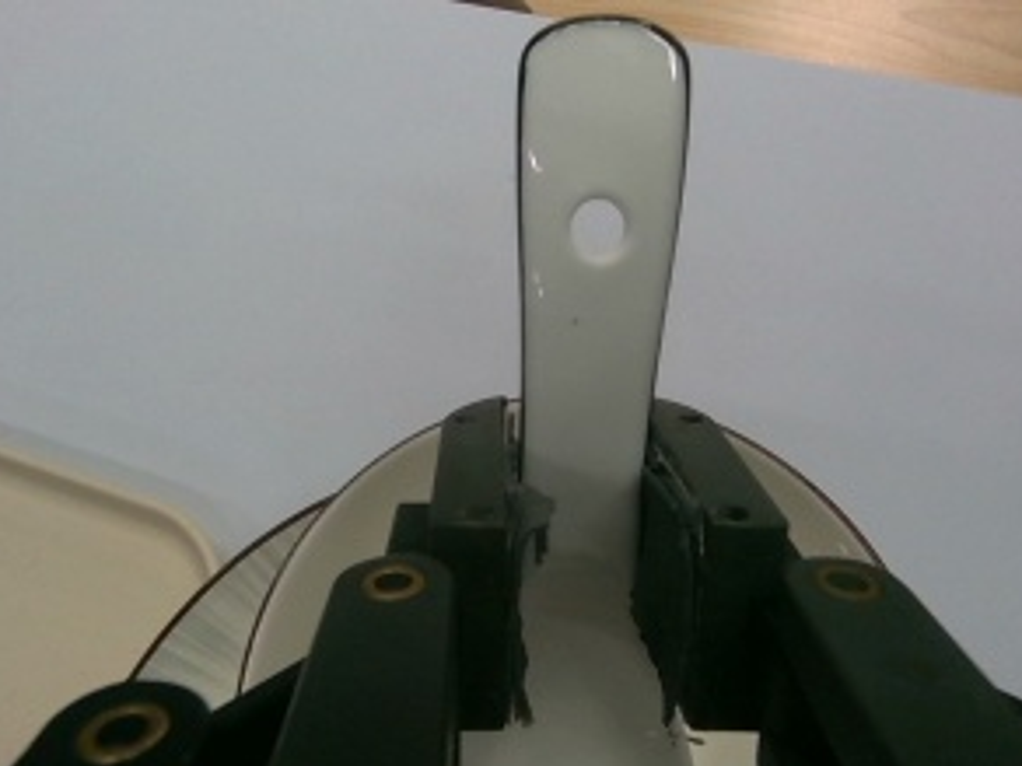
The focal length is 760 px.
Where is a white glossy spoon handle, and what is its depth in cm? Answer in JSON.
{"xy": [603, 85], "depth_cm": 8.0}
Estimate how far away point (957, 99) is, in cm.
27.9
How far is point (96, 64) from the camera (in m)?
0.313
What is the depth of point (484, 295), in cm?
25.1
